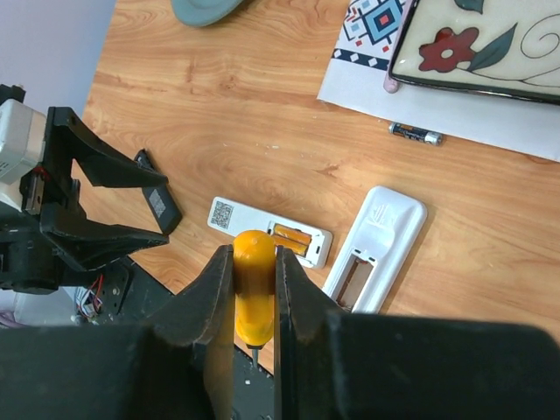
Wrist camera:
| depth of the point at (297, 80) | 39.9 cm. |
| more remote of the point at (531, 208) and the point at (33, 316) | The point at (33, 316). |
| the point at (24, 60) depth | 66.0 cm. |
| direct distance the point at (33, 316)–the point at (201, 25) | 62.0 cm. |
